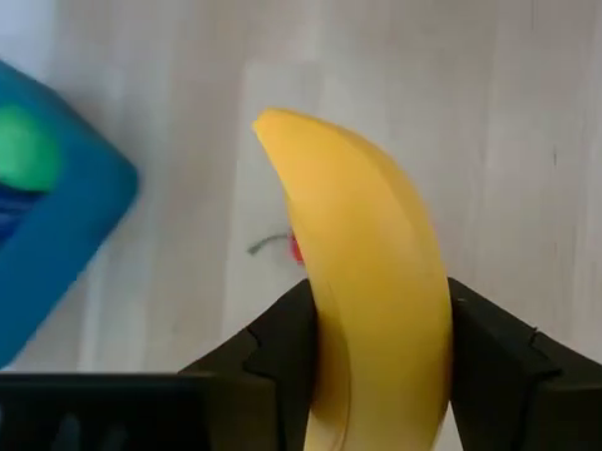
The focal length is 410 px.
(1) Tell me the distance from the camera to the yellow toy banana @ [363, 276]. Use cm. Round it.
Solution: 8 centimeters
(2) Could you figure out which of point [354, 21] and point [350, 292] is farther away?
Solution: point [354, 21]
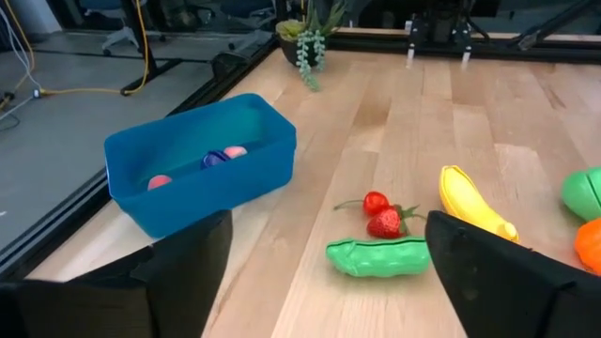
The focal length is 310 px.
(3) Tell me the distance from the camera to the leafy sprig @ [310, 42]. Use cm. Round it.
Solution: 57 centimeters
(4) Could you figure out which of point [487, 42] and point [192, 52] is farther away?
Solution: point [192, 52]
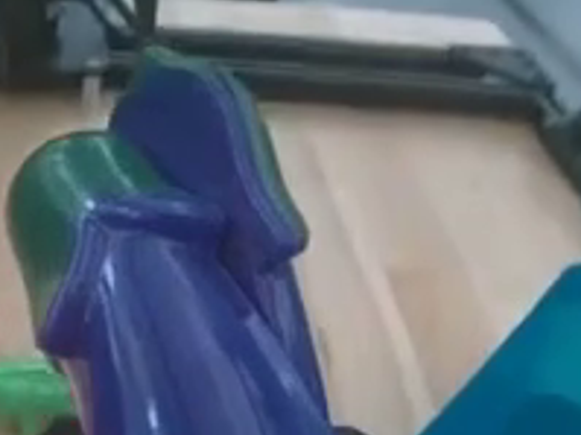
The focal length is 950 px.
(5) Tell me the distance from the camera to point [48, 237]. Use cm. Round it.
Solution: 10 centimeters
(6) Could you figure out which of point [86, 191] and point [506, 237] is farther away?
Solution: point [506, 237]
